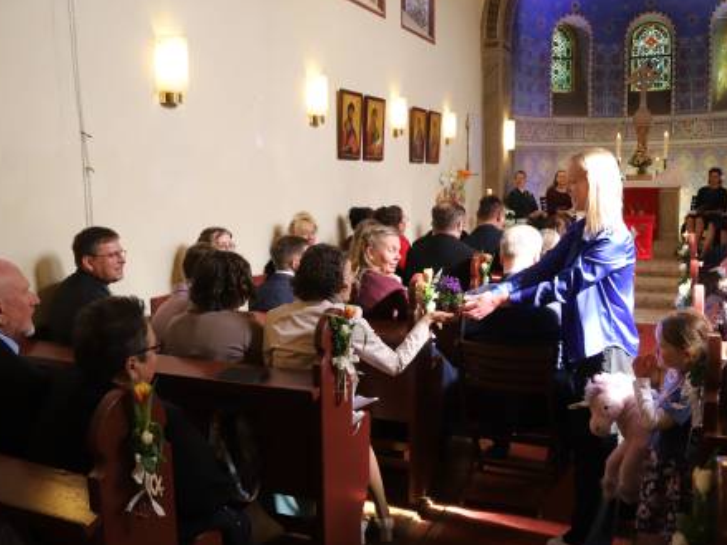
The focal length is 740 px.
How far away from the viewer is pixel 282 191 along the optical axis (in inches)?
270

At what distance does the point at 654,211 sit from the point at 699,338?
400 inches

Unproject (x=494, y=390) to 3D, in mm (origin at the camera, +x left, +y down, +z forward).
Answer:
(-707, 637, 4001)

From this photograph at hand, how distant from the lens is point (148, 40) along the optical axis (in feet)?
16.5

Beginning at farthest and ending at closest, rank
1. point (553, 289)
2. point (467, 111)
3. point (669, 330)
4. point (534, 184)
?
1. point (534, 184)
2. point (467, 111)
3. point (553, 289)
4. point (669, 330)

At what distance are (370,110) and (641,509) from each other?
647cm

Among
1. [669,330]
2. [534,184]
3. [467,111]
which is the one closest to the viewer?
[669,330]

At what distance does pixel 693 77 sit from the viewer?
15380 mm

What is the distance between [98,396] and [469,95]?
11.6 m

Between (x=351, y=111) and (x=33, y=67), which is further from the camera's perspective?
(x=351, y=111)

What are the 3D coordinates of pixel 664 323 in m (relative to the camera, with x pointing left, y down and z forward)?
(-1.18, 0.20, 2.92)

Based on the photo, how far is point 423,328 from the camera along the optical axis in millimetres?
3545

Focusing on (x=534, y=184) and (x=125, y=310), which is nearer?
(x=125, y=310)

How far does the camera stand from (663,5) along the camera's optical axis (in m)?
15.2

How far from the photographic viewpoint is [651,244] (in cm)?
1173

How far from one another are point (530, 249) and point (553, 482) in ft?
4.49

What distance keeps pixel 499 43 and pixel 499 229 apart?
7384 millimetres

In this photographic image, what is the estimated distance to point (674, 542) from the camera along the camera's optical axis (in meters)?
1.92

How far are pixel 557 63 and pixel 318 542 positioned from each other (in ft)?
48.2

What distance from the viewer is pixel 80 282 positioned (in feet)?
12.9

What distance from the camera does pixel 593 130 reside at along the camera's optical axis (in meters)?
15.8

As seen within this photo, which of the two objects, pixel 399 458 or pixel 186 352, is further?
pixel 399 458

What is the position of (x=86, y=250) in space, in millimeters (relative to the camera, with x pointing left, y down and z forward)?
(1511, -118, 3999)
